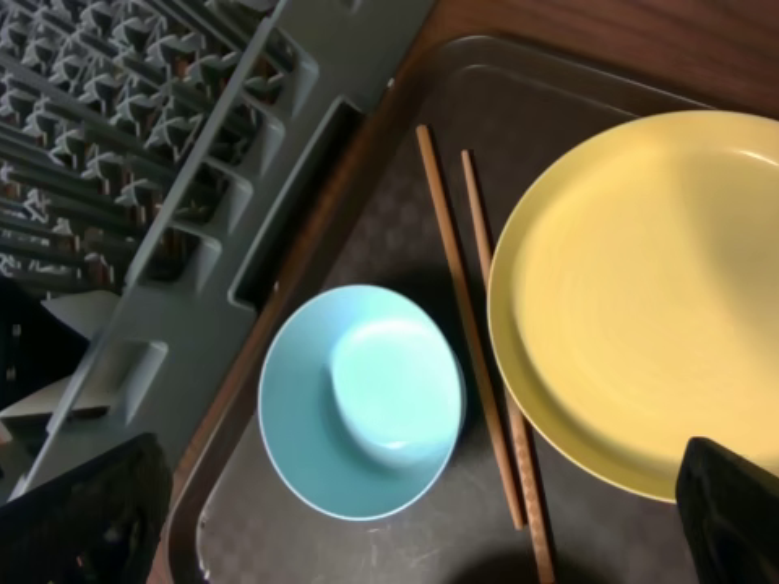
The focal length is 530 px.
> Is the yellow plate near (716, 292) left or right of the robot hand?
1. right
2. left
1
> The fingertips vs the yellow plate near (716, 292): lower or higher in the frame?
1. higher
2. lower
2
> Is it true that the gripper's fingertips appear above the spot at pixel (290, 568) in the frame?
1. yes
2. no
1
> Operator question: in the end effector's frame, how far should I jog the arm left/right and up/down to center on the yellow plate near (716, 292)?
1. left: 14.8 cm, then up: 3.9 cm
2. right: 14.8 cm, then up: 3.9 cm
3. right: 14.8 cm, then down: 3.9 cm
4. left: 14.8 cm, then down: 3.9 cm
3
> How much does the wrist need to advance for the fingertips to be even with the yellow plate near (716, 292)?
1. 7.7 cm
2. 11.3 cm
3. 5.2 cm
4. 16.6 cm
4
